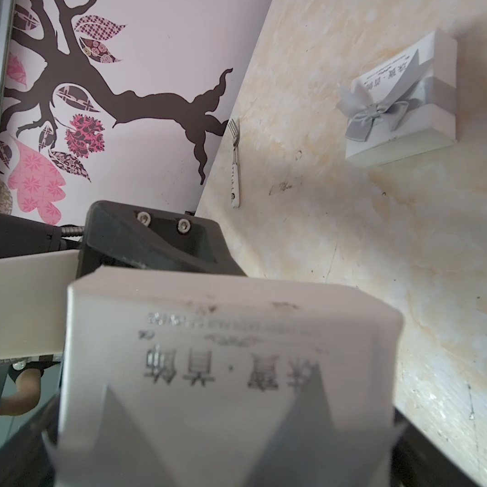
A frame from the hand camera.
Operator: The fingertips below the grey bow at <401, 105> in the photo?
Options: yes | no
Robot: yes
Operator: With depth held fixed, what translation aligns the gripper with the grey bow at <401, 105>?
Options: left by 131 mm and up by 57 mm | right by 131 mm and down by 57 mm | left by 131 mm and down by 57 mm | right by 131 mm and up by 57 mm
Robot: right by 131 mm and up by 57 mm
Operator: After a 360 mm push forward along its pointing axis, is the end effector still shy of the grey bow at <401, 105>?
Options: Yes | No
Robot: No
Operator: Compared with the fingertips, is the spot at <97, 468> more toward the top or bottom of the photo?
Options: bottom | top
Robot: bottom
